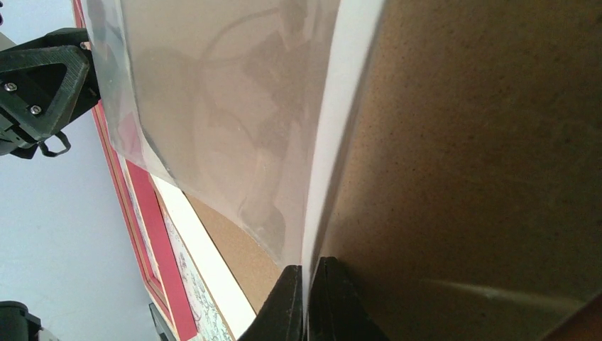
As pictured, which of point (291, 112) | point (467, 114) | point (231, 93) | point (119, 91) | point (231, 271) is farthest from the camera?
point (119, 91)

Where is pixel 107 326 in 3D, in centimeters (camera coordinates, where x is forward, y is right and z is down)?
(85.3, -55.1, 43.3)

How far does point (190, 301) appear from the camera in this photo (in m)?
0.339

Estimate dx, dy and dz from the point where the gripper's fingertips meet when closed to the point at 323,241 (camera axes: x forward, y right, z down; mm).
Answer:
(4, 5, -12)

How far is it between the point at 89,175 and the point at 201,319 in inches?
29.83

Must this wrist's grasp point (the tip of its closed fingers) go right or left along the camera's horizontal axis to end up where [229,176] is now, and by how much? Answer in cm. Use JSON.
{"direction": "left", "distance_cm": 3.8}

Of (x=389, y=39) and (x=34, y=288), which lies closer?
(x=389, y=39)

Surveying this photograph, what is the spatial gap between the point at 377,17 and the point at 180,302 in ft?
1.200

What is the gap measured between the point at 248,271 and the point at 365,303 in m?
0.088

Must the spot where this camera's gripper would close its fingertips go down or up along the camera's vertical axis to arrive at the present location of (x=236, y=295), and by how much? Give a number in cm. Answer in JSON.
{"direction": "down", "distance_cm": 4.2}

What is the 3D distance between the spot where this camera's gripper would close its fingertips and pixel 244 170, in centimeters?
6.1

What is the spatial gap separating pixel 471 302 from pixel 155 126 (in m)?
0.238

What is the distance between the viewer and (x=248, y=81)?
4.53 inches

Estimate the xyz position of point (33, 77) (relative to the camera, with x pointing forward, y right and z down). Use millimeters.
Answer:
(231, -206, -73)

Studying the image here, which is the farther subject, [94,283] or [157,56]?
[94,283]

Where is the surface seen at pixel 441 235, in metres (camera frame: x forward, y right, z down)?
(0.066, 0.030, 0.014)

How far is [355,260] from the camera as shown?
90mm

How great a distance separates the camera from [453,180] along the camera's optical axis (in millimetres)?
61

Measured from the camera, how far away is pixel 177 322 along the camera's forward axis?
0.342 m

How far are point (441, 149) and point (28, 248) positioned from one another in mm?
1038

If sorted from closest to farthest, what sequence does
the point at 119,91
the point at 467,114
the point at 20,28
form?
the point at 467,114 → the point at 119,91 → the point at 20,28

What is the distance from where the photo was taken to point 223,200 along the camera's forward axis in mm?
167

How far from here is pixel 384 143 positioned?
72 millimetres

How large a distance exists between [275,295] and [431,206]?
0.039 m

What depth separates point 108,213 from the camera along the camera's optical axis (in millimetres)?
872

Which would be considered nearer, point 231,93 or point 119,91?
point 231,93

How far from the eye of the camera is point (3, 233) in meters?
0.749
